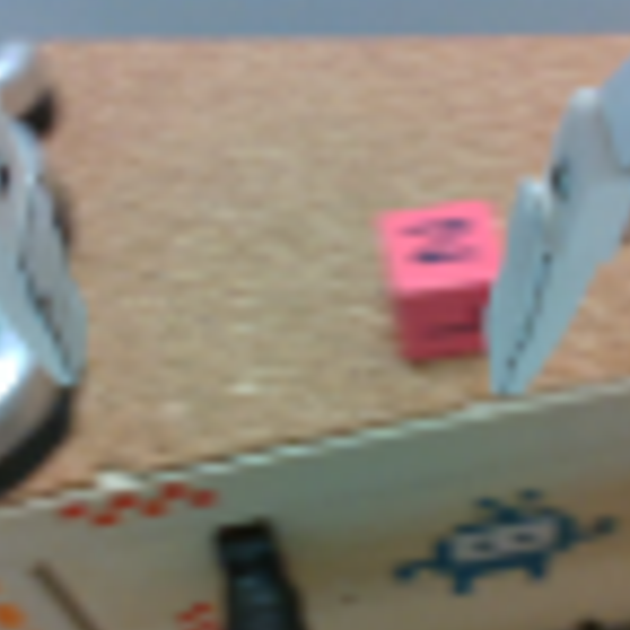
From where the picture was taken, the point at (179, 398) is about 30.1 cm away.
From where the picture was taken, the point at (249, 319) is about 31.9 cm away.
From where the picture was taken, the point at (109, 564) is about 32.8 cm away.
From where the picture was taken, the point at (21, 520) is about 29.2 cm away.
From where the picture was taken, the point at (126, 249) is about 34.7 cm away.
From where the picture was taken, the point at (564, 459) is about 32.2 cm away.
